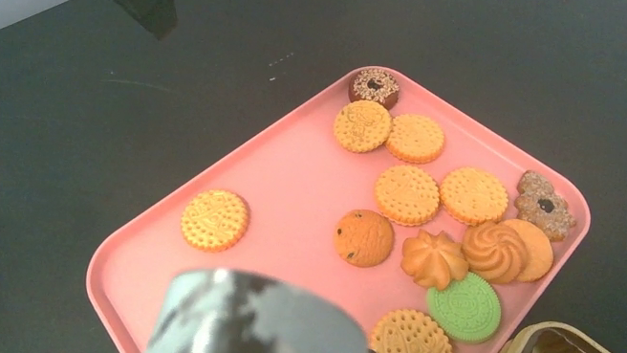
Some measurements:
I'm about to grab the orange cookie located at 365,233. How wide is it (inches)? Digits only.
1.6

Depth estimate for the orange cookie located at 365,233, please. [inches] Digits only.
11.2

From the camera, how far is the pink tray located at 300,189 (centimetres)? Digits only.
31.7

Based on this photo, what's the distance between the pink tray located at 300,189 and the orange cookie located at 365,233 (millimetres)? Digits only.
60

